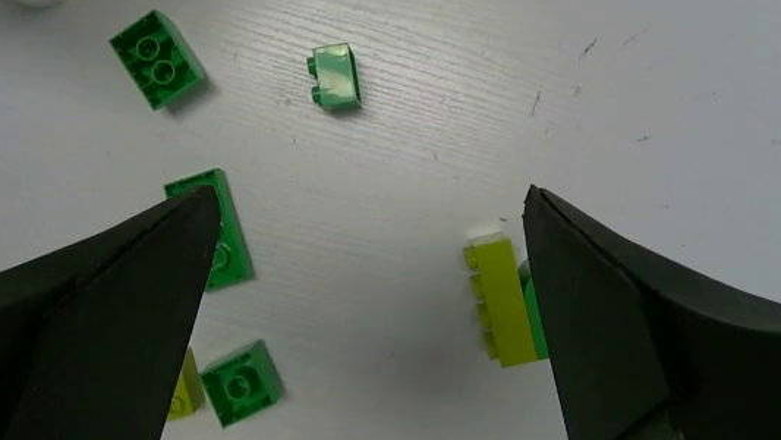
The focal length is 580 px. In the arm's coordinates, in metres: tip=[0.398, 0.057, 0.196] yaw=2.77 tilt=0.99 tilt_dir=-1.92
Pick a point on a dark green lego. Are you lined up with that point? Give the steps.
Dark green lego: pixel (154, 55)
Spot straight below the gripper: (392, 197)
Error right in the picture ≈ -0.136 m
Error up in the picture ≈ 0.079 m
Picture right, in the arm's axes = (cos(yaw), sin(yaw)) = (cos(2.77), sin(2.77)) = (-0.932, 0.363)
Picture up, in the arm's axes = (-sin(yaw), cos(yaw)) = (-0.363, -0.932)
Move = error right × picture right + error up × picture up = -0.136 × (-0.932, 0.363) + 0.079 × (-0.363, -0.932) = (0.098, -0.123) m
Goal = tip + move = (0.398, 0.057) + (0.098, -0.123) = (0.496, -0.066) m
Length of the move = √(0.098² + (-0.123)²) = 0.157 m
Lined up (within 0.02 m)? 0.157 ≥ 0.02, so no
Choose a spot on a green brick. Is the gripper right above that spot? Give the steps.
Green brick: pixel (242, 385)
Spot straight below the gripper: (392, 197)
Error right in the picture ≈ -0.079 m
Error up in the picture ≈ -0.102 m
Picture right, in the arm's axes = (cos(yaw), sin(yaw)) = (cos(2.77), sin(2.77)) = (-0.932, 0.363)
Picture up, in the arm's axes = (-sin(yaw), cos(yaw)) = (-0.363, -0.932)
Move = error right × picture right + error up × picture up = -0.079 × (-0.932, 0.363) + (-0.102) × (-0.363, -0.932) = (0.111, 0.066) m
Goal = tip + move = (0.398, 0.057) + (0.111, 0.066) = (0.509, 0.123) m
Length of the move = √(0.111² + 0.066²) = 0.129 m
Lined up (within 0.02 m)? 0.129 ≥ 0.02, so no
